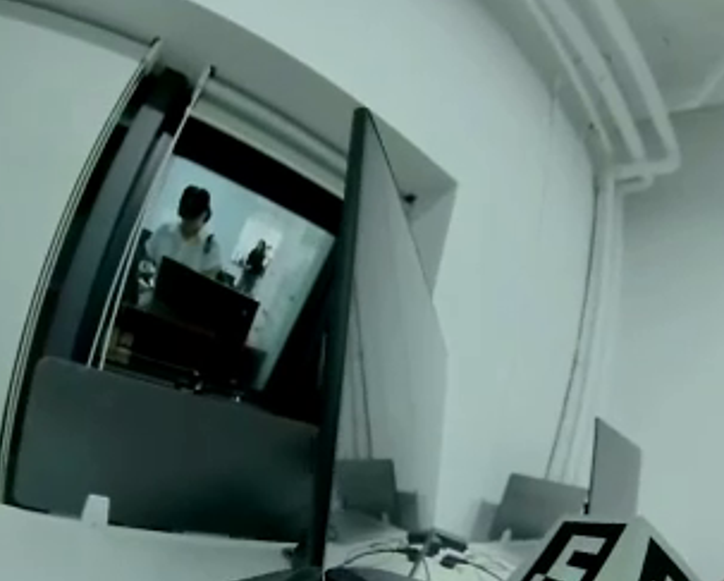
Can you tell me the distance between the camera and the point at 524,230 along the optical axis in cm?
135.1

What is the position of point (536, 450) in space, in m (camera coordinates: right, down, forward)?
(0.762, 0.640, 1.374)

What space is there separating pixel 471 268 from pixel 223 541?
97.8cm

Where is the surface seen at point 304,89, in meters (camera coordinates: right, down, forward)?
(-0.130, -0.505, 0.887)

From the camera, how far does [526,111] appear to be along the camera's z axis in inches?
58.60

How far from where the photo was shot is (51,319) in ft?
2.044

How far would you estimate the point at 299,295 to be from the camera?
1.264 metres

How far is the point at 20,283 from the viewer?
54.2 centimetres

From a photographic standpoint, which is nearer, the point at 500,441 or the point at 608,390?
the point at 500,441

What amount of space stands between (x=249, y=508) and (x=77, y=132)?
856 millimetres

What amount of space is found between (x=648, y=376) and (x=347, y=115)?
5.941 ft

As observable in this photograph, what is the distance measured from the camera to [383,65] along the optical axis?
974mm

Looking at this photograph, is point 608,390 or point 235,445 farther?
point 608,390

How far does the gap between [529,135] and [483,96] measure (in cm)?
32.2

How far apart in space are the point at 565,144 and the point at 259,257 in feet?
5.184

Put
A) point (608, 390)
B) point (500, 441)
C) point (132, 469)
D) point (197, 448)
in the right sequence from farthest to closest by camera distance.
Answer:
point (608, 390) → point (500, 441) → point (197, 448) → point (132, 469)

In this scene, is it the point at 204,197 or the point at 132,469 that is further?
the point at 204,197

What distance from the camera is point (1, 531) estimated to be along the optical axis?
268 millimetres

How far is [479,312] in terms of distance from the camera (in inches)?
44.15

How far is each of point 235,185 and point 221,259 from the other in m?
0.246

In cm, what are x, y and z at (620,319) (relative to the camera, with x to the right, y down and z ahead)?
(142.0, 8.8, 182.7)

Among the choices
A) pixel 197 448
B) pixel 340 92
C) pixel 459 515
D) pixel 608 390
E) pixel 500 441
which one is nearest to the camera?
pixel 197 448

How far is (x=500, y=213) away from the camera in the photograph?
4.092 feet
